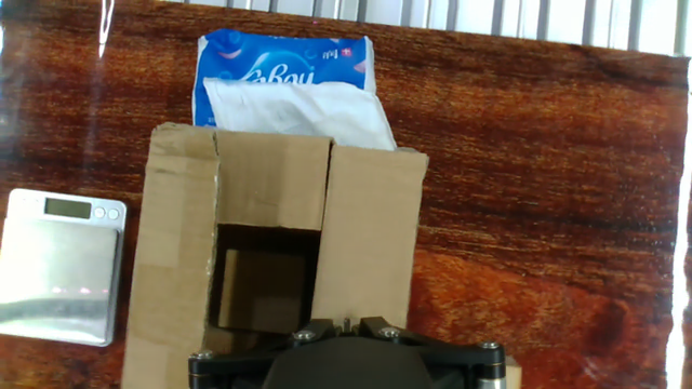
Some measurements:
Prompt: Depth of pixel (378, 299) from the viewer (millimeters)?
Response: 286 millimeters

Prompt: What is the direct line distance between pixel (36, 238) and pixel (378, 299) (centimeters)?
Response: 32.5 centimeters

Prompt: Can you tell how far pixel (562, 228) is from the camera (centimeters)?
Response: 42.6 centimeters

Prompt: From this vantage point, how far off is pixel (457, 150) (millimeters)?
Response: 431 millimeters

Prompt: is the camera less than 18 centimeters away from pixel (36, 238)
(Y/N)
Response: N

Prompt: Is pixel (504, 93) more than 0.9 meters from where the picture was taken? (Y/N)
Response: N

